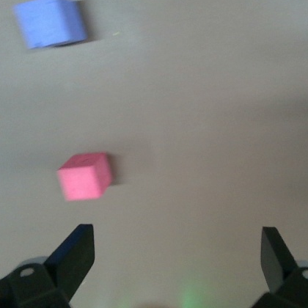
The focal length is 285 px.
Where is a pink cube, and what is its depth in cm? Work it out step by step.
Location: (86, 176)
Edges: (58, 179), (112, 173)
Apparent span = sqrt((112 - 58)^2 + (179 - 173)^2) = 54 px
True span ≈ 9.2 cm
Distance = focal length * true span / apparent span = 285 * 9.2 / 54 = 48.6 cm
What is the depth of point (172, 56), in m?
0.453
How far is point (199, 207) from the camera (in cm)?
54.7
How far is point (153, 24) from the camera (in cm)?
43.8
